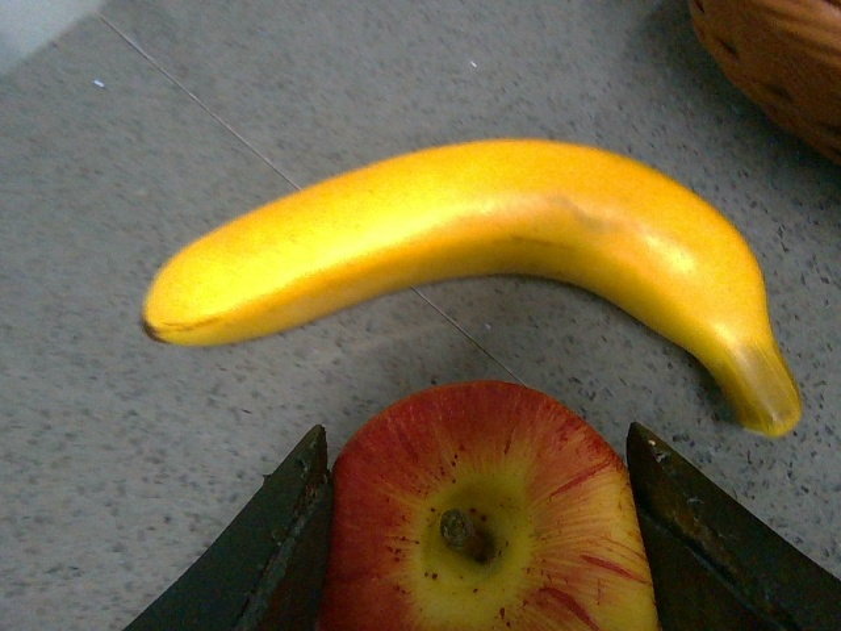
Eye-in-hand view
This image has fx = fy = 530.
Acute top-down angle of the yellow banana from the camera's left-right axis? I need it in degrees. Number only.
11
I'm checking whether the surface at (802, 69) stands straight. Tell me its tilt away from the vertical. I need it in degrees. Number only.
29
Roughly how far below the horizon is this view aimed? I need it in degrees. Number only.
64
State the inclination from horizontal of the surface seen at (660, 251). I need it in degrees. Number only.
27
